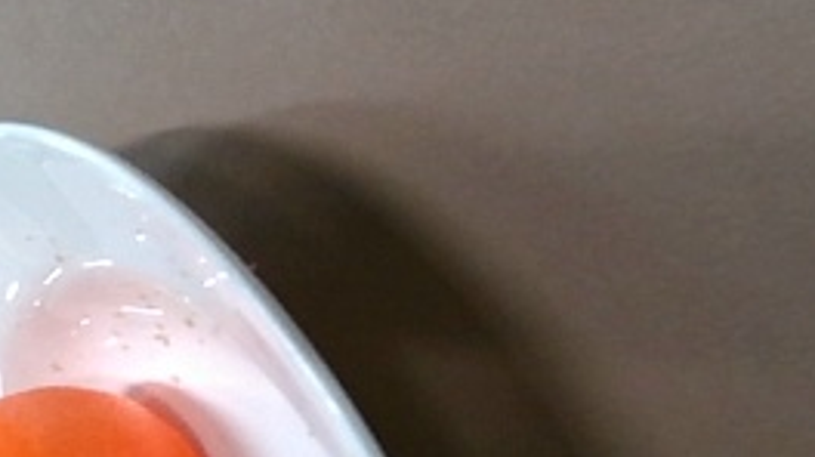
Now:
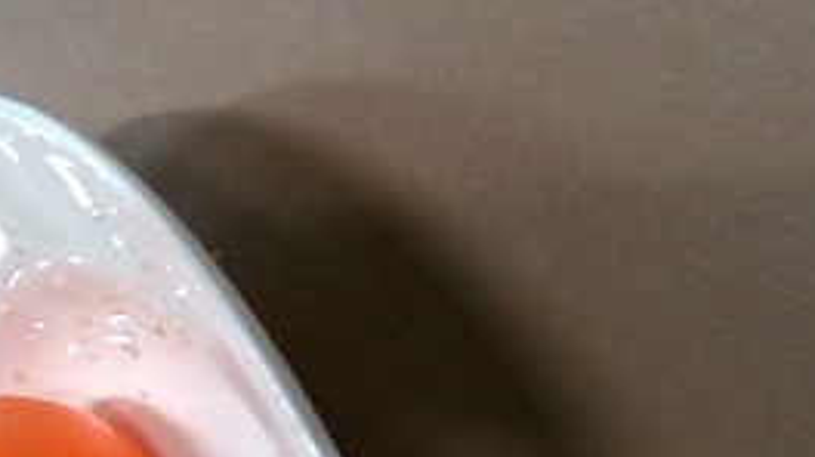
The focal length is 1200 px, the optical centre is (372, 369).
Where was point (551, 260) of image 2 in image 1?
[539, 254]
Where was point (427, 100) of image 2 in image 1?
[425, 117]
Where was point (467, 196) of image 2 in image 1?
[464, 199]
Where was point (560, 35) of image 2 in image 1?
[538, 64]
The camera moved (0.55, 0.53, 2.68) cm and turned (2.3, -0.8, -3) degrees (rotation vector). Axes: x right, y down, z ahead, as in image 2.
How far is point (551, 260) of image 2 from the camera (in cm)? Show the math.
In image 1: (539, 254)
Lens distortion: small
Without the rotation = (539, 254) rotated by (-2.3, 0.8, 3) degrees = (560, 312)
Parallax in y = 312 − 260 = 52 px
Pixels from centre = 312 − 369 = -57 px
Depth = (focal length × move down − pixels from centre × move ahead) / parallax = (1200 × 0.53 − (-57) × 2.68) / 52 = (636 − (-152.76)) / 52 = 788.76 / 52 = 15.2 cm
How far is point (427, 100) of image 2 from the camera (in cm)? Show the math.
In image 1: (425, 117)
Lens distortion: small
Without the rotation = (425, 117) rotated by (-2.3, 0.8, 3) degrees = (453, 170)
Parallax in y = 170 − 100 = 70 px
Pixels from centre = 170 − 369 = -199 px
Depth = (focal length × move down − pixels from centre × move ahead) / parallax = (1200 × 0.53 − (-199) × 2.68) / 70 = (636 − (-533.32)) / 70 = 1169.32 / 70 = 16.7 cm
